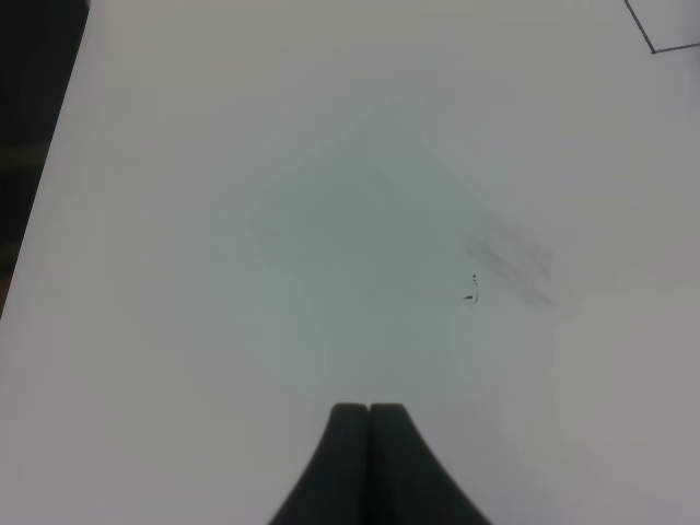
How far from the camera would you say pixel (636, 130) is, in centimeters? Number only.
43.1

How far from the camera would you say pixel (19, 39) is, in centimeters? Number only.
57.6

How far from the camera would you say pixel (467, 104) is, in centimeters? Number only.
46.6

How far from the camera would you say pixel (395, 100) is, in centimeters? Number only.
47.9

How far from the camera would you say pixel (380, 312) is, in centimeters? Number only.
38.5

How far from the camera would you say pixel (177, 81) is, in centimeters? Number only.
51.6

